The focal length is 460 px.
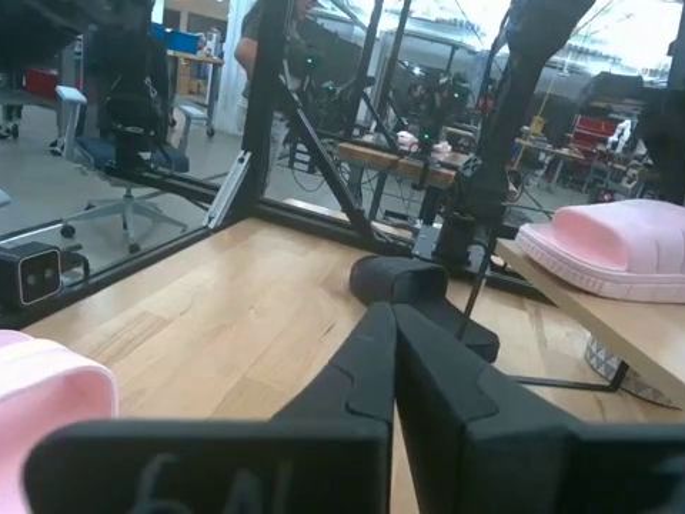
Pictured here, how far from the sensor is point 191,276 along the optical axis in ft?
1.764

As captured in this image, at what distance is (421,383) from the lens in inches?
2.93

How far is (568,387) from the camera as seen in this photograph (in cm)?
48.6

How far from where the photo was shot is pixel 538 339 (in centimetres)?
57.7

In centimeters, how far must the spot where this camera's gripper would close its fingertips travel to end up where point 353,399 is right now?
4.7

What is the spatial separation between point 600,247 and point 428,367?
316 mm

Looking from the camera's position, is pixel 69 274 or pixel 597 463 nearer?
pixel 597 463

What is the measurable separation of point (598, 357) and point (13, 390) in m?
0.559

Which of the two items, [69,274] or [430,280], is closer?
[69,274]

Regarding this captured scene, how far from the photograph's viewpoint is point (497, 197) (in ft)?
2.187

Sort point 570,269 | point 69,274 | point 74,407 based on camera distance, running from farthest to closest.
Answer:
point 69,274 → point 570,269 → point 74,407

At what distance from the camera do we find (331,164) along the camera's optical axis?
0.758m

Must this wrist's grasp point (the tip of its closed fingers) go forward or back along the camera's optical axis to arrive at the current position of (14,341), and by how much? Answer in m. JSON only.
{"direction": "forward", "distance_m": 0.190}

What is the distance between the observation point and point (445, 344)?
8.1cm

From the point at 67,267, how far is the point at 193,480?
46.5 centimetres

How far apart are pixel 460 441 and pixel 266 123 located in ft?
2.464

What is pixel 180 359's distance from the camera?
38.9cm

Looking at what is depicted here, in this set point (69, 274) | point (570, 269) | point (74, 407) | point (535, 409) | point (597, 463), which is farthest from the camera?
point (69, 274)

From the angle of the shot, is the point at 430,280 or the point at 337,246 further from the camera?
the point at 337,246

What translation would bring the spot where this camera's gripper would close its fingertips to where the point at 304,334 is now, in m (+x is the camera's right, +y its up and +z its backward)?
(-0.048, -0.060, -0.361)

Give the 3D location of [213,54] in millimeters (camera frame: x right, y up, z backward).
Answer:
(-1200, 1875, -4275)

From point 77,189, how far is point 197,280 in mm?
2903

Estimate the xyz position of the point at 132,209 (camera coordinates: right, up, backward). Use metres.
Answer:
(-1.307, 0.297, -2.856)

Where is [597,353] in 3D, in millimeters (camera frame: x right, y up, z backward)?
(297, -112, -540)

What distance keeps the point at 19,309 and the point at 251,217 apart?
1.400ft

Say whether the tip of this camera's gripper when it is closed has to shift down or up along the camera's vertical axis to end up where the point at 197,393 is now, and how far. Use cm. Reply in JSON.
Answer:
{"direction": "down", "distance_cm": 8.6}

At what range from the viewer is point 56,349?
280mm
